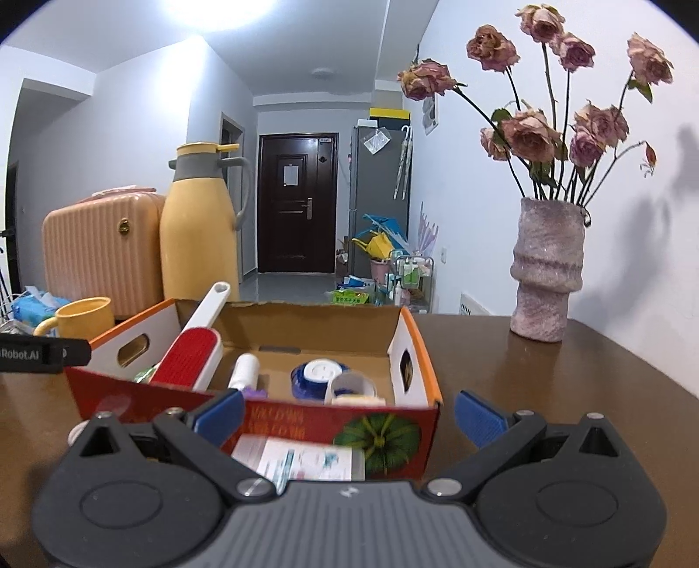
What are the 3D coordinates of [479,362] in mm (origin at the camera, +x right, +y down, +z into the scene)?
(179, 65, 425)

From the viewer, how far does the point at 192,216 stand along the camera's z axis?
457 mm

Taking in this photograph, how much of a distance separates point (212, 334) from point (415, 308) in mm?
1880

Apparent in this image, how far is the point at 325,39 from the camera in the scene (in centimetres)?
233.8

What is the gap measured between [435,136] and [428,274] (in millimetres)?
974

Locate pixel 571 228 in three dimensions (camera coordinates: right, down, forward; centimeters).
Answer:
(35.5, -14.0, 42.2)

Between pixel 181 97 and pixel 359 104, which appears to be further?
pixel 359 104

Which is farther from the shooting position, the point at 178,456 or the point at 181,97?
the point at 181,97

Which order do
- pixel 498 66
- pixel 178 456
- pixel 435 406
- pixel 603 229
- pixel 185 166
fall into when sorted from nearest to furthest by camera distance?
pixel 178 456
pixel 435 406
pixel 498 66
pixel 185 166
pixel 603 229

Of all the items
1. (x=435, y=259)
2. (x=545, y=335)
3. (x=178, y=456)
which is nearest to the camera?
(x=178, y=456)

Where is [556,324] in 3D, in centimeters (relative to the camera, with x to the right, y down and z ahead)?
(35.6, 1.6, 48.2)

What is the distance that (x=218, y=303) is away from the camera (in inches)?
15.59

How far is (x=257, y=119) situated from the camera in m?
4.114

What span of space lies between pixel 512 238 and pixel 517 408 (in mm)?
904

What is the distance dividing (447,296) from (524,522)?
1.817 m

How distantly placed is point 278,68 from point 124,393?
413.0cm

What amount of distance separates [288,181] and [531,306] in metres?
4.552

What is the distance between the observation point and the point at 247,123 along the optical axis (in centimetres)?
375.1

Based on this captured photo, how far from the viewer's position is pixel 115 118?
6.890 ft

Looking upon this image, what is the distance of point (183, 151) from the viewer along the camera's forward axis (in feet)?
1.444

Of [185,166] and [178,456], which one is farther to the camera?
[185,166]

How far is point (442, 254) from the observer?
1.886 metres

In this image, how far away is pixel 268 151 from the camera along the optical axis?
429.5 cm
